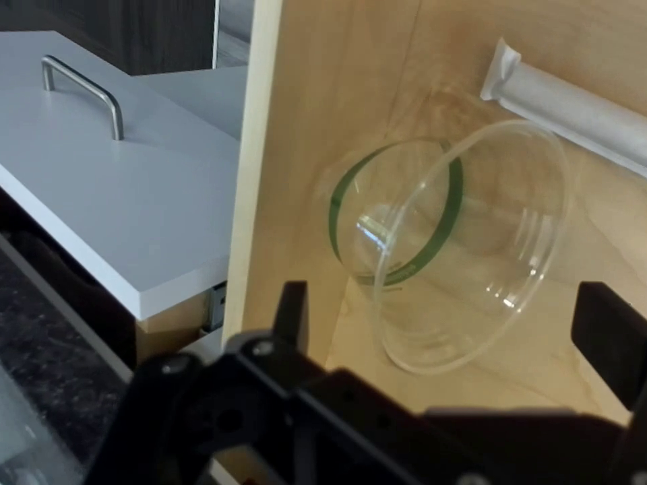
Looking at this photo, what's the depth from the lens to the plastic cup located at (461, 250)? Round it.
24 centimeters.
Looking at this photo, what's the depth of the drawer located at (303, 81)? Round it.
17 centimeters.
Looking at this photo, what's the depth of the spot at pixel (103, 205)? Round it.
31 centimeters.
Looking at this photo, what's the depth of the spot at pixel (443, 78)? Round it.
21 centimeters.
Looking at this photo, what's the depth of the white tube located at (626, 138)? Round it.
17 centimeters.
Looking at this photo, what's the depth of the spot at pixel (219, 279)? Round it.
27 centimeters.
